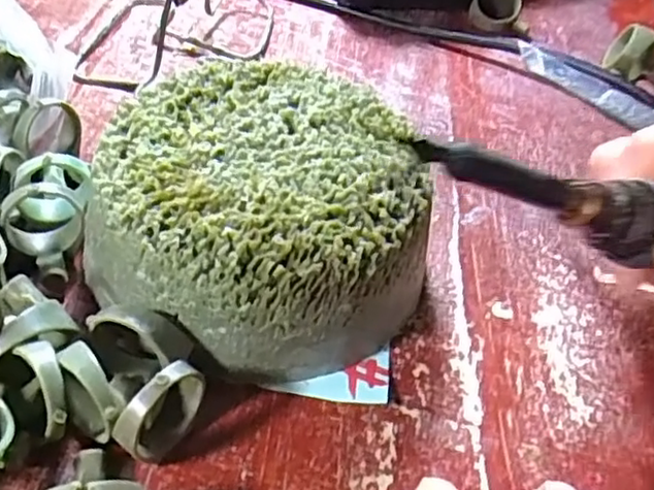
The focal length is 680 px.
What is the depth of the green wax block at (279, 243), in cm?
21.7
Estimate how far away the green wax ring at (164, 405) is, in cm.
17.5
